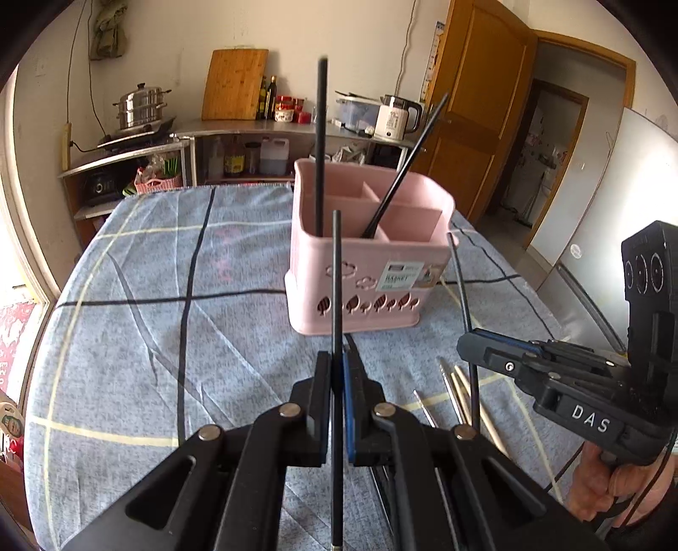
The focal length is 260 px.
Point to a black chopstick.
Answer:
(336, 263)

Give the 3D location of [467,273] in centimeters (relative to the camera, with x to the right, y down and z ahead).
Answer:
(21.5, -3.0, 38.5)

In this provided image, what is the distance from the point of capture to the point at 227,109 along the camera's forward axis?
1056 mm

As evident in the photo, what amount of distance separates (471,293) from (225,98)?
1451 millimetres

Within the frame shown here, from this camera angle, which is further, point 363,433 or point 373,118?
point 373,118

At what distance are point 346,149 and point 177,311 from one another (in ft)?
4.340

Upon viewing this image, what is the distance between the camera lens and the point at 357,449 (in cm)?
6.7

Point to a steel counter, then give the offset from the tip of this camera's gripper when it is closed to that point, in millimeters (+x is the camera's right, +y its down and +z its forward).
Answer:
[237,126], offset (-438, -772, 805)

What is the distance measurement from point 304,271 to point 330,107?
4.790 feet

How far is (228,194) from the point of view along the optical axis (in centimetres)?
43.2

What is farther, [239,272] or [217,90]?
[217,90]

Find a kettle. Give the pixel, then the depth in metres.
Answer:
(399, 115), 0.994 metres

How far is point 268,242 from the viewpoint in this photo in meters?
0.344

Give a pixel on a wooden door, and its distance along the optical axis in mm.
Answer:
[475, 107], 1082 mm

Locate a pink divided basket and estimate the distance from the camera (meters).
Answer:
(309,254), 0.193 meters

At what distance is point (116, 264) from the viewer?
10.26 inches

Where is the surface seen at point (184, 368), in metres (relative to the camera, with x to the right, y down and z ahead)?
(-0.133, 0.068, 0.196)

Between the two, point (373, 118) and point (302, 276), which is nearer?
point (302, 276)

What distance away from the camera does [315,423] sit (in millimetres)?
76

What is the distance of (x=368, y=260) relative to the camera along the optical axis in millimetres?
206

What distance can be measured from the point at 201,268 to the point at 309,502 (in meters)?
0.272

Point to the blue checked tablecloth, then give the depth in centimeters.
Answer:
[170, 276], 26.6 centimeters

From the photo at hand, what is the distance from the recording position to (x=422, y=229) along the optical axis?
0.816 feet
